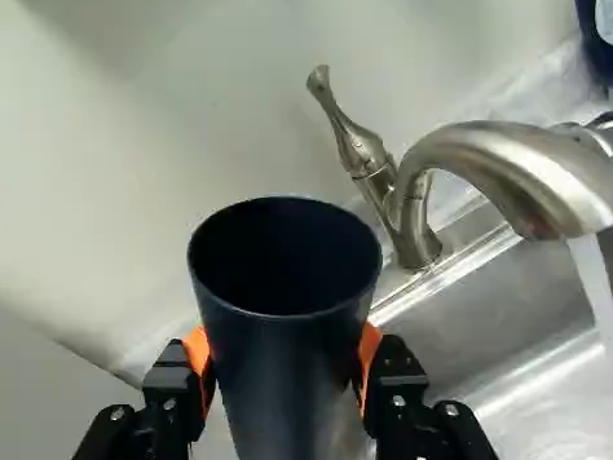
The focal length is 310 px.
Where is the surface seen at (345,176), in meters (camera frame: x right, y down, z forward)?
(0.056, -0.075, 0.467)

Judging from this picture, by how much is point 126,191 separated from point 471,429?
0.442 m

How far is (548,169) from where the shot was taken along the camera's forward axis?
156 mm

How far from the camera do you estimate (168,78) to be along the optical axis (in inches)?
14.58

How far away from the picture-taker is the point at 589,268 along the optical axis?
17.1 cm

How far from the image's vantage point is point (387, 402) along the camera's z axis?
0.118 meters

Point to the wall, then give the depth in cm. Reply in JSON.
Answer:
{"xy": [179, 100], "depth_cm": 38.1}

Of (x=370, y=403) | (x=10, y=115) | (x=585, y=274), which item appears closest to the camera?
(x=370, y=403)

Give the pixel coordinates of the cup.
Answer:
(287, 371)

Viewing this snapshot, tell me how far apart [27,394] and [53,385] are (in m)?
0.034

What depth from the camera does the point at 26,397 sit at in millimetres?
320

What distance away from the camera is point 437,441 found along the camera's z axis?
0.358 feet

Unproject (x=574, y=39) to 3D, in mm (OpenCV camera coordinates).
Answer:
(349, -246, 454)

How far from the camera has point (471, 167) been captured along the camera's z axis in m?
0.186

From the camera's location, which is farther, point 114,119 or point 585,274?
point 114,119

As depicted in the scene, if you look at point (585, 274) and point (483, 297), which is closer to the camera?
point (585, 274)

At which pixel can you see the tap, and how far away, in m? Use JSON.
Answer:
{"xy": [539, 178], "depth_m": 0.158}

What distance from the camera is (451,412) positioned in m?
0.115

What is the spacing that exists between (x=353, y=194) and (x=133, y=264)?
0.347 m

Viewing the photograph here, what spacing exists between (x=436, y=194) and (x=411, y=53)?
18.4 cm
